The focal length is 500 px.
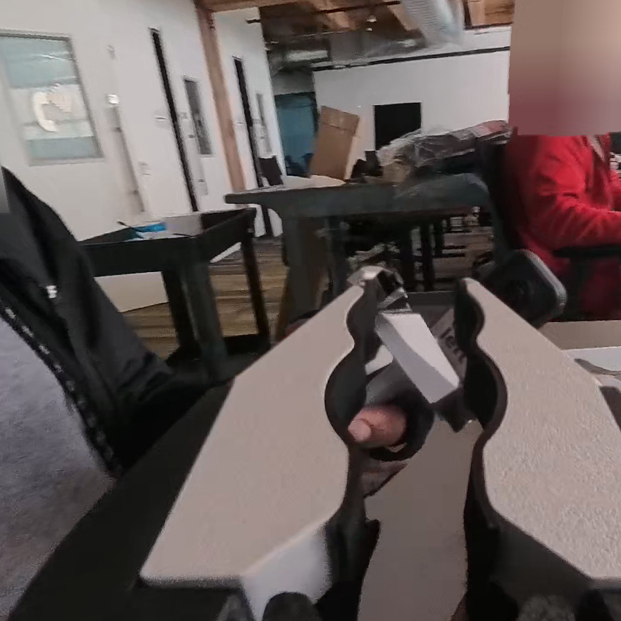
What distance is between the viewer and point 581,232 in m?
1.115

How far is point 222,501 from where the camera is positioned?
76 millimetres

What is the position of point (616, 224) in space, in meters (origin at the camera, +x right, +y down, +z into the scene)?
(0.721, -0.200, 1.066)

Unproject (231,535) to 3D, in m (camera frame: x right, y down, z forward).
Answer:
(-0.010, 0.031, 0.070)

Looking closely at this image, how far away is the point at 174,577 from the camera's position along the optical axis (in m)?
0.067

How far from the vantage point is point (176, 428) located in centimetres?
9.1

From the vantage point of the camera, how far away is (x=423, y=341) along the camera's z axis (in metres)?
0.173

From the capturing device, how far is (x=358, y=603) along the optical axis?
10.39 inches

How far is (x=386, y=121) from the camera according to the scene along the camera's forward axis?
4271mm

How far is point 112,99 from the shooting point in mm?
4415

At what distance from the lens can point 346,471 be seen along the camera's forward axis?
7.7cm
